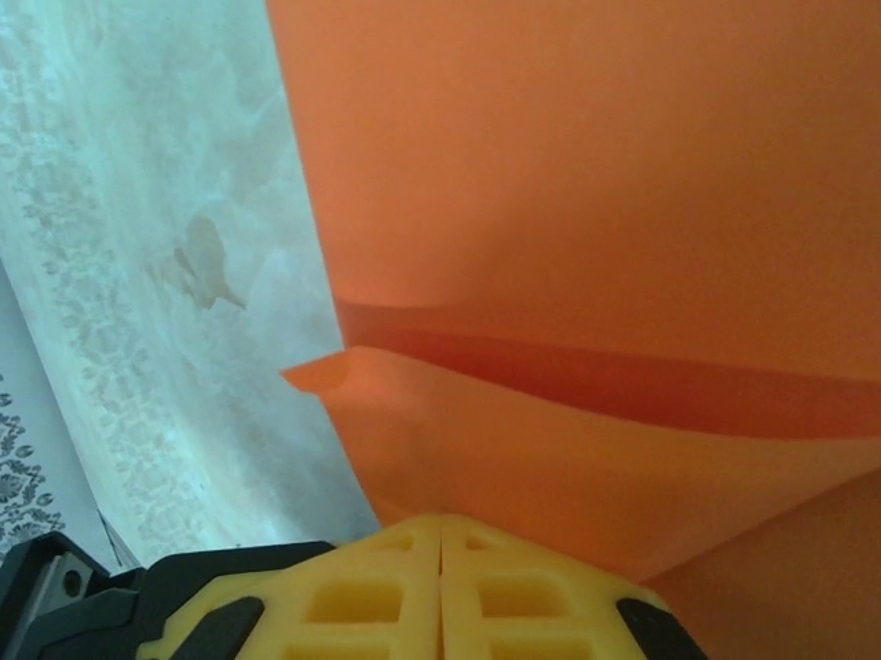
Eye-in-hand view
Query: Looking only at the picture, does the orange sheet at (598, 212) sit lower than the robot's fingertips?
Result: no
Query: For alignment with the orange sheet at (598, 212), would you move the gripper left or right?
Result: right
